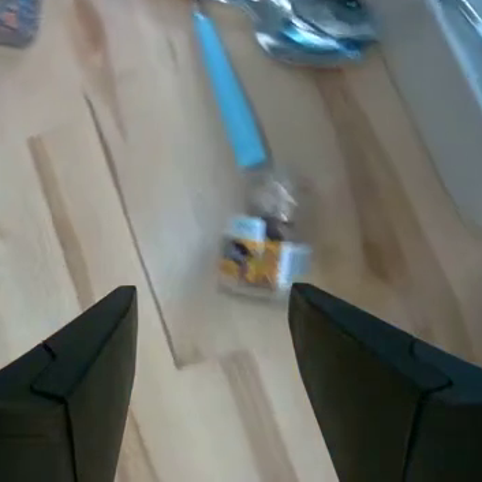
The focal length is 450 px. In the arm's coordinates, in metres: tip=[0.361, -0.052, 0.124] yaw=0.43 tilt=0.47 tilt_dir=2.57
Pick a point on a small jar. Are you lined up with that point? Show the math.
Small jar: at (262, 258)
Going straight down, the gripper lands at: (259, 281)
Error right in the picture ~ 0.001 m
Error up in the picture ~ 0.009 m
Picture right, in the arm's axes = (cos(yaw), sin(yaw)) = (cos(0.43), sin(0.43)) = (0.909, 0.417)
Picture up, in the arm's axes = (-sin(yaw), cos(yaw)) = (-0.417, 0.909)
Move = error right * picture right + error up * picture up = 0.001 * (0.909, 0.417) + 0.009 * (-0.417, 0.909) = (-0.003, 0.009) m
Goal = tip + move = (0.361, -0.052) + (-0.003, 0.009) = (0.358, -0.043) m
Distance to move = sqrt((-0.003)**2 + 0.009**2) = 0.009 m
Lined up (within 0.02 m)? 0.009 < 0.02, so yes
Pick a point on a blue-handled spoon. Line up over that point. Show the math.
Blue-handled spoon: at (227, 92)
Going straight down, the gripper lands at: (259, 281)
Error right in the picture ~ -0.019 m
Error up in the picture ~ 0.095 m
Picture right, in the arm's axes = (cos(yaw), sin(yaw)) = (cos(0.43), sin(0.43)) = (0.909, 0.417)
Picture up, in the arm's axes = (-sin(yaw), cos(yaw)) = (-0.417, 0.909)
Move = error right * picture right + error up * picture up = -0.019 * (0.909, 0.417) + 0.095 * (-0.417, 0.909) = (-0.057, 0.078) m
Goal = tip + move = (0.361, -0.052) + (-0.057, 0.078) = (0.304, 0.026) m
Distance to move = sqrt((-0.057)**2 + 0.078**2) = 0.097 m
Lined up to begin with (within 0.02 m)? 0.097 >= 0.02, so no
